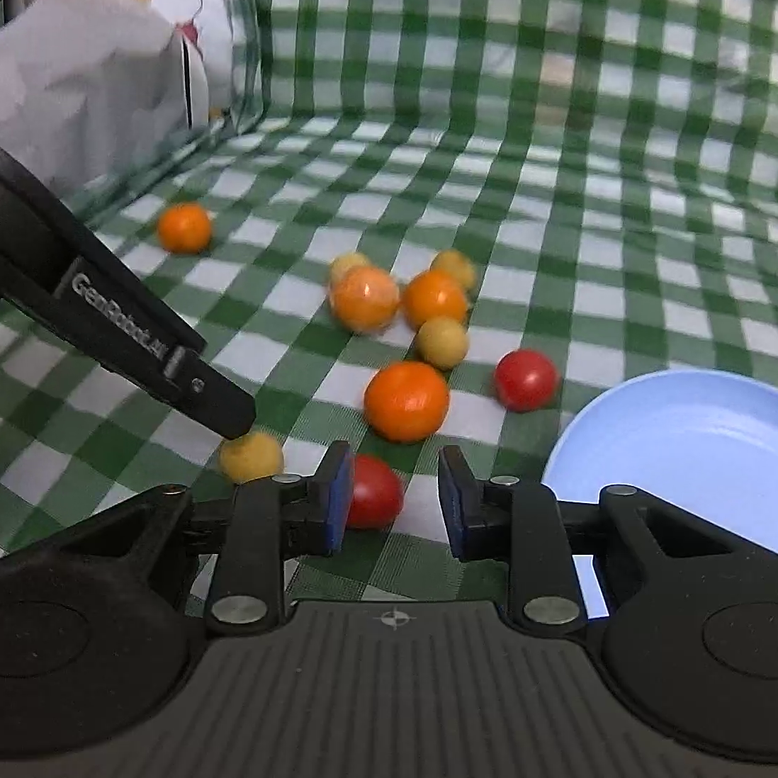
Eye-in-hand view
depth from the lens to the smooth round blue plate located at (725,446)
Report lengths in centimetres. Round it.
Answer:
around 23 cm
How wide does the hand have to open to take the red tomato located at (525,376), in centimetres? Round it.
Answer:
around 3 cm
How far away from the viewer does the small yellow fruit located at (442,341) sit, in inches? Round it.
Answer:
around 11 in
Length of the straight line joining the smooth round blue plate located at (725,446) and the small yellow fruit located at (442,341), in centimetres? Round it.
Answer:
around 16 cm
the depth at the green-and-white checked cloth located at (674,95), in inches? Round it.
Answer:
around 18 in
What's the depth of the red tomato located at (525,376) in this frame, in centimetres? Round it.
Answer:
around 25 cm
